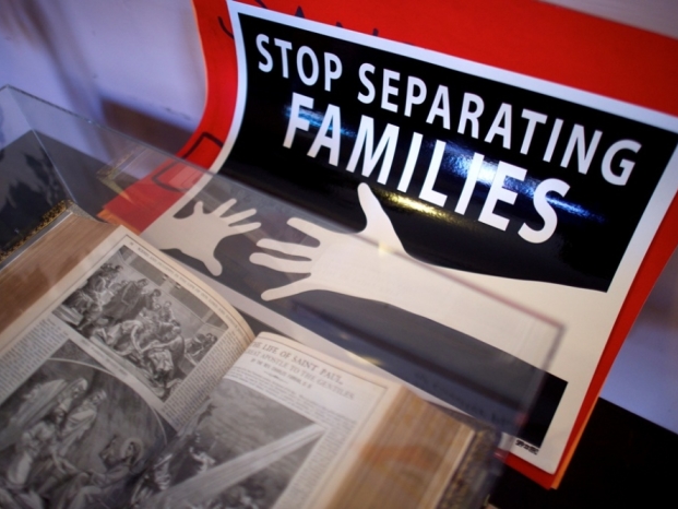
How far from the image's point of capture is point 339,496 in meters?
0.42

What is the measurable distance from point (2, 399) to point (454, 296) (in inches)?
19.2

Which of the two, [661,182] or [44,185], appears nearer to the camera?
[661,182]

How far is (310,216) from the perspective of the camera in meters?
0.68

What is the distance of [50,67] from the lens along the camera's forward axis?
1.02 m

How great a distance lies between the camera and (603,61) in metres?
0.49

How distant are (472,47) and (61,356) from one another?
20.8 inches

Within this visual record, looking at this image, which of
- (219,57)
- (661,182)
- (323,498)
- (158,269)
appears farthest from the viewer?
(219,57)

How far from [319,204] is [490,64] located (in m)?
0.29

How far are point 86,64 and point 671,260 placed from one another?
3.26 feet

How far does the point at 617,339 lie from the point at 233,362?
0.41 m

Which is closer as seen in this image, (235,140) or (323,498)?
(323,498)

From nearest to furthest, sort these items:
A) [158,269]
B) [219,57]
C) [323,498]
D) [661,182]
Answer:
1. [323,498]
2. [661,182]
3. [158,269]
4. [219,57]

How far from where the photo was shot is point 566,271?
584 millimetres

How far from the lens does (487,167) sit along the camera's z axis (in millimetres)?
594

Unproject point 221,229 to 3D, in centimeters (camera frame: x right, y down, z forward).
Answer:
(-16, -3, 71)

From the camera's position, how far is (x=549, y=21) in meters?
0.49

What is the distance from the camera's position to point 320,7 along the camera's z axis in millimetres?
601

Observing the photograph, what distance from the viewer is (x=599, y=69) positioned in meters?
0.49

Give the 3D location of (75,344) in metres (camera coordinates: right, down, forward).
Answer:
(-0.28, 0.09, 0.54)

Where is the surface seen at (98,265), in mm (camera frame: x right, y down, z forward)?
(-281, 13, 601)

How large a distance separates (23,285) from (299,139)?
0.39m

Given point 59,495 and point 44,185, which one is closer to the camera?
point 59,495
